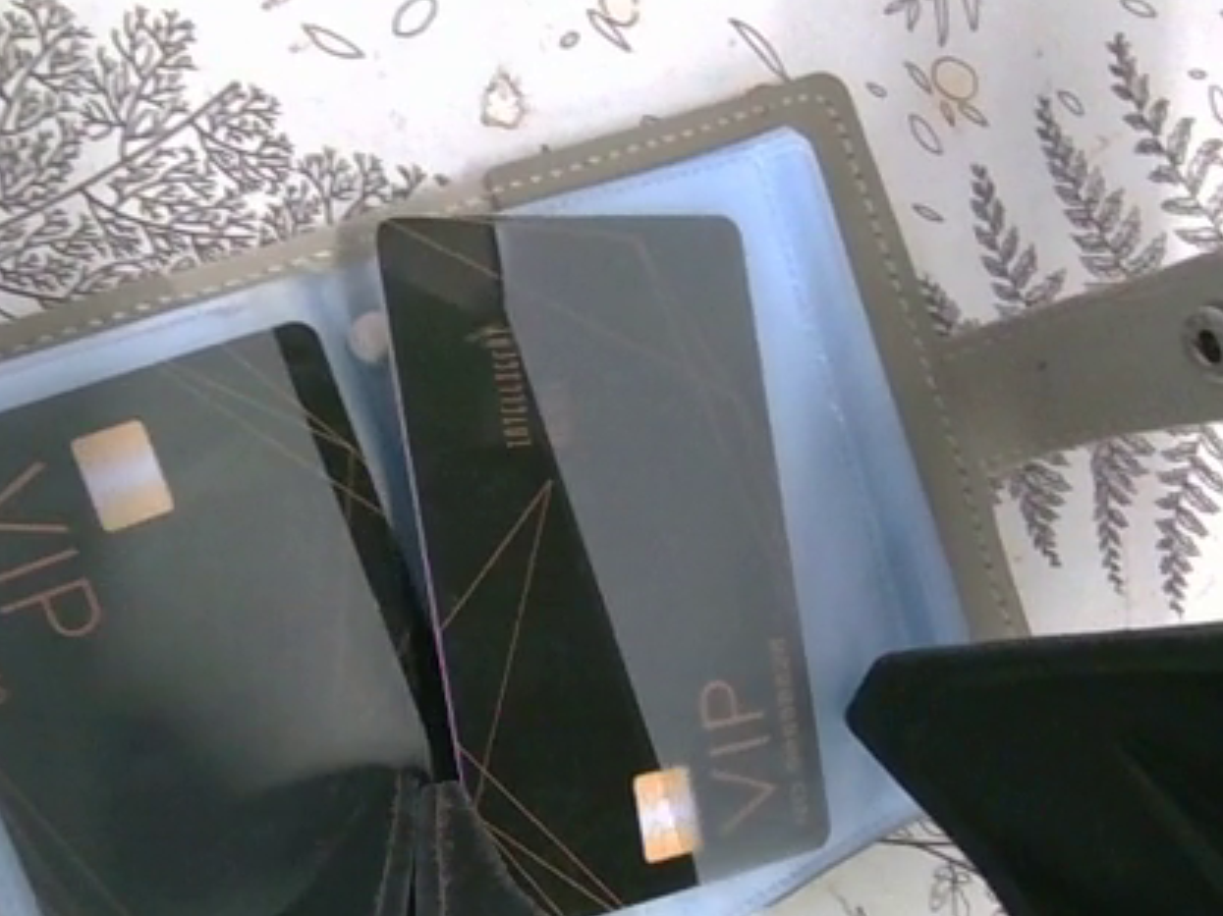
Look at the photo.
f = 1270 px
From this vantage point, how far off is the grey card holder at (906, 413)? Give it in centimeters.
17.6 cm.
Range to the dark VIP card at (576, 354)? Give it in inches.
6.1 in.
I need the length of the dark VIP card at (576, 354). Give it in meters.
0.083 m.
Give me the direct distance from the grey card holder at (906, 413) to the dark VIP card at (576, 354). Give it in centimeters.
5.3 cm.
